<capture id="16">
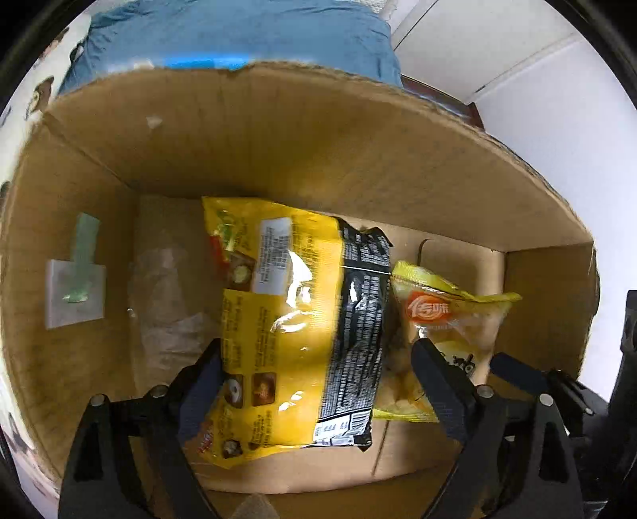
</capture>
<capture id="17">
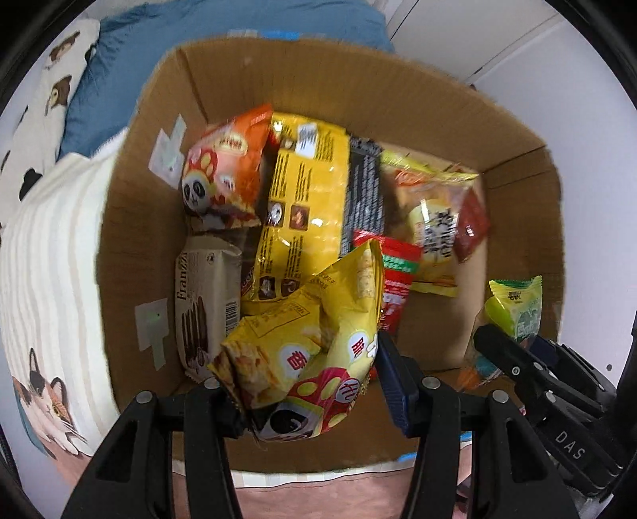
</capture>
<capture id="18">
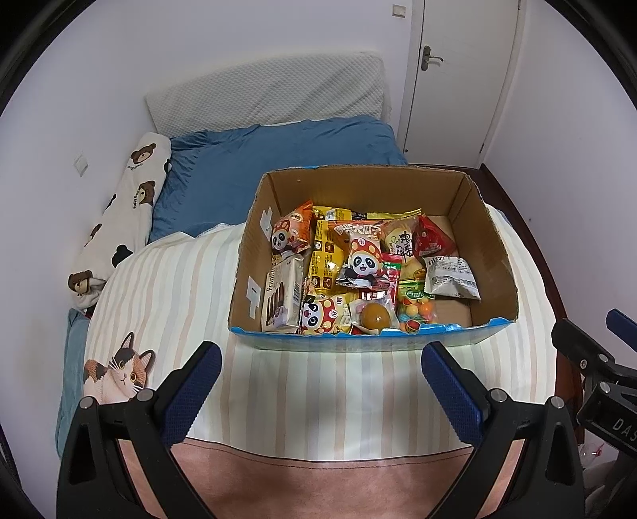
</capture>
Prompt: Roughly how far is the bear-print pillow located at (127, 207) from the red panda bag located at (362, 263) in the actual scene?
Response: 1180 millimetres.

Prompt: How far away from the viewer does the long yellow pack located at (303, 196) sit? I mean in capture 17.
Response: 163 millimetres.

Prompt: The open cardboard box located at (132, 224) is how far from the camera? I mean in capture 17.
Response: 111 millimetres.

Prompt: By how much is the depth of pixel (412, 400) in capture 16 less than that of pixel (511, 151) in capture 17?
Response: 39 millimetres.

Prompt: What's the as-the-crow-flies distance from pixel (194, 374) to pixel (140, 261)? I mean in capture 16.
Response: 88 millimetres.

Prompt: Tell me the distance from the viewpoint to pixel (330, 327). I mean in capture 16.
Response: 118 millimetres.

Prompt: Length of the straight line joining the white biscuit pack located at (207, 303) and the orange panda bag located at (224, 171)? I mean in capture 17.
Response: 86 millimetres.

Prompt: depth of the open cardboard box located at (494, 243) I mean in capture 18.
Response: 278 millimetres.

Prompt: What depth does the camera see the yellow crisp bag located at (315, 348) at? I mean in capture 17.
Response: 84 millimetres.

